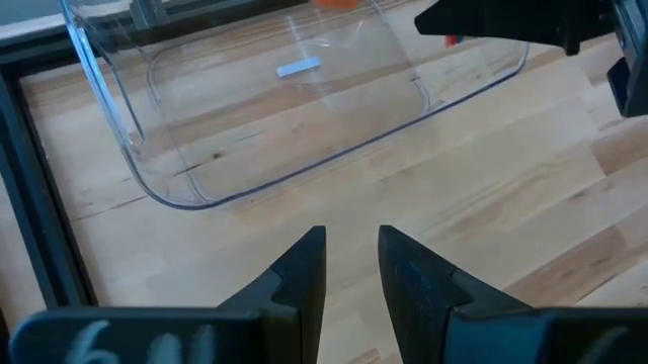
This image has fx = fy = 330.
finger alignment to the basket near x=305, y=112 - Left 0.03m and up 0.02m
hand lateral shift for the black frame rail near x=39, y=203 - Left 0.21m
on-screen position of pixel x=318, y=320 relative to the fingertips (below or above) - Below
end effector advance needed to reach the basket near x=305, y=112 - 0.20m
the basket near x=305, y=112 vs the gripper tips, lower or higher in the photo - Higher
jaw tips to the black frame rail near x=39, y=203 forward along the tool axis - 0.11m
